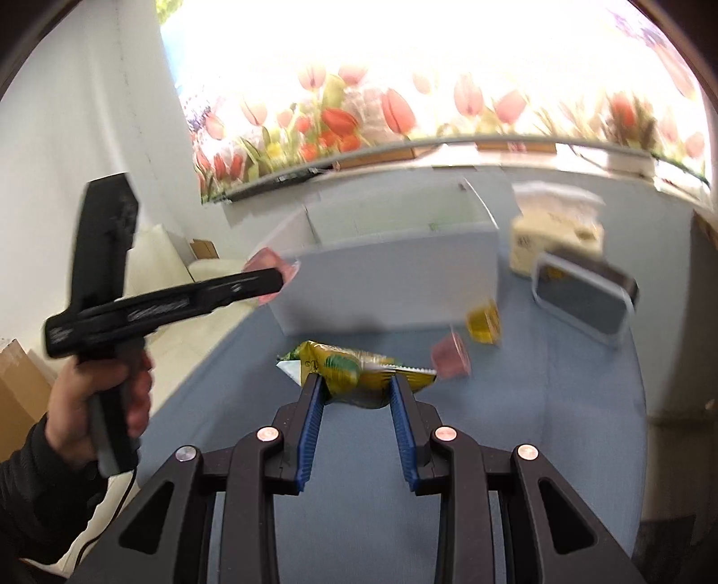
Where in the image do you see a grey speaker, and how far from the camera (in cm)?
(583, 296), 25.8 cm

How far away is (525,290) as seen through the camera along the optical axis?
1.057ft

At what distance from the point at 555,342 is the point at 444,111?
17.14 inches

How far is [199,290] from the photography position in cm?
13.5

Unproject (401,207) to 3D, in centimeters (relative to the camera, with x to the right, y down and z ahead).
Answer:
(7.9, -17.0, 43.5)

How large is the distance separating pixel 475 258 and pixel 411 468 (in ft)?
0.772

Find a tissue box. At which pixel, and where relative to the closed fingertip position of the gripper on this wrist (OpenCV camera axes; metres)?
[554, 237], offset (0.252, -0.128, 0.145)

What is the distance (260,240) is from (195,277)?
56.3 cm

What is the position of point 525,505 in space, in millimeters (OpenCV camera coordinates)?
(42, 49, 46)

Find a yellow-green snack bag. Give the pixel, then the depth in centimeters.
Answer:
(354, 366), 12.0 centimeters

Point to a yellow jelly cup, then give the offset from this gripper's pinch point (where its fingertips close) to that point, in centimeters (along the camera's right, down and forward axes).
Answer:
[485, 323], offset (13.6, -2.3, 13.8)

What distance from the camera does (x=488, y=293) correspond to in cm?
27.8

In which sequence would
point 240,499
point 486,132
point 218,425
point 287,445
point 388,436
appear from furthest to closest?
1. point 486,132
2. point 218,425
3. point 388,436
4. point 287,445
5. point 240,499

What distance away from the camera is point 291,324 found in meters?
0.369

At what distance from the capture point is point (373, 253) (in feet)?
0.911

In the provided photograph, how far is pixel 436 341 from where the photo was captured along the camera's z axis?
301 millimetres

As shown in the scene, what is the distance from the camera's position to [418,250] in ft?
0.870

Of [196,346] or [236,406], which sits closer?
[236,406]

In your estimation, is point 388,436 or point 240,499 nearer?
point 240,499

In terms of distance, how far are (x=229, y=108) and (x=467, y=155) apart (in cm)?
63.0

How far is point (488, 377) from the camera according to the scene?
0.243 meters
